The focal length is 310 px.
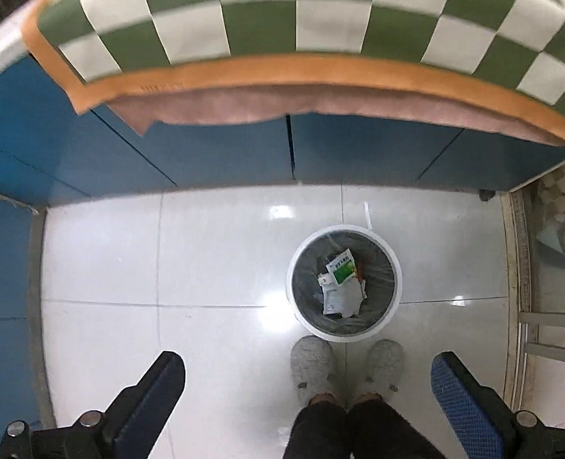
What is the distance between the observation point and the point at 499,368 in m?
0.78

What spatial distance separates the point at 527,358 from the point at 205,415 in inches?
45.46

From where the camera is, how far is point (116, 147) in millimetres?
585

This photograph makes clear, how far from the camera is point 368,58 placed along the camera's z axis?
0.32 m

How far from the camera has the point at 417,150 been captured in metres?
0.61

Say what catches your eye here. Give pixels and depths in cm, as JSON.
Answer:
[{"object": "bin", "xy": [343, 282], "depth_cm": 77.2}]

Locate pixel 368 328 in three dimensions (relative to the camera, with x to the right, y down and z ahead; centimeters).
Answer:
(18.3, 21.1, 61.3)

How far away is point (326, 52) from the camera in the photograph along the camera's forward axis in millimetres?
315

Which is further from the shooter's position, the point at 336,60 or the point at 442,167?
the point at 442,167

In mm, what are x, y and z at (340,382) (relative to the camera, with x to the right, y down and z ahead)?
(163, 435, 783)

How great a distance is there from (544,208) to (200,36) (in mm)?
1080

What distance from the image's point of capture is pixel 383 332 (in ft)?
2.77

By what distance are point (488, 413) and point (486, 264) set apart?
3.334ft

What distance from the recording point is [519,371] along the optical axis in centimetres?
76.1

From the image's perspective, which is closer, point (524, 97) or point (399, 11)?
point (399, 11)

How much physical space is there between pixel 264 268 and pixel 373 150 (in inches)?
18.44

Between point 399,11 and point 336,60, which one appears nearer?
point 399,11

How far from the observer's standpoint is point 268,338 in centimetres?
86.5
